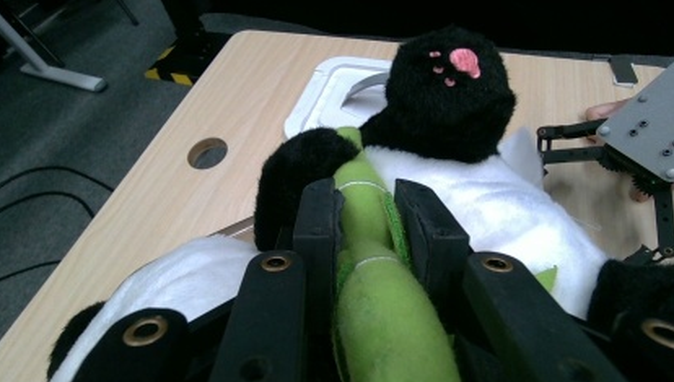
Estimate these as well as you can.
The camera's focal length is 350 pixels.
Input: Determine whether the spot at pixel (521, 291) is positioned farther from the camera than the spot at pixel (529, 148).
(1) No
(2) Yes
Output: 1
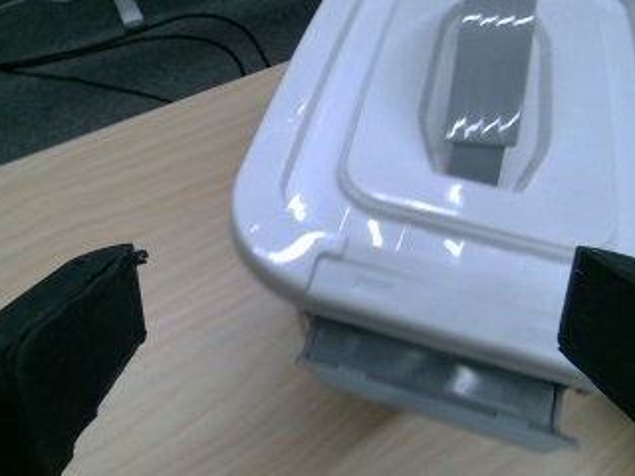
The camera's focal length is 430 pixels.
Input: Determine whether the grey latch at (437, 381) is positioned farther from the camera than the spot at pixel (580, 20).
(1) Yes
(2) No
Output: 2
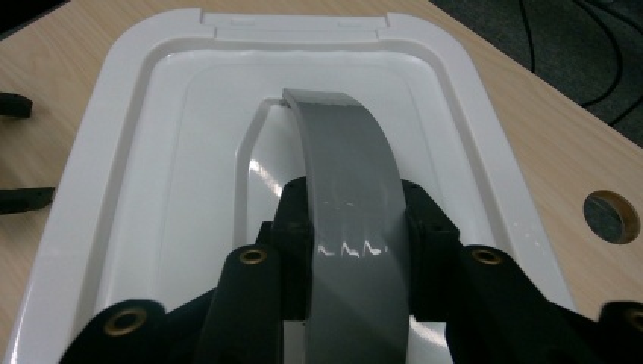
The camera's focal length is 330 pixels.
Input: Determine whether the spot at pixel (555, 29) is positioned farther from the camera than the spot at pixel (56, 144).
(1) Yes
(2) No
Output: 1
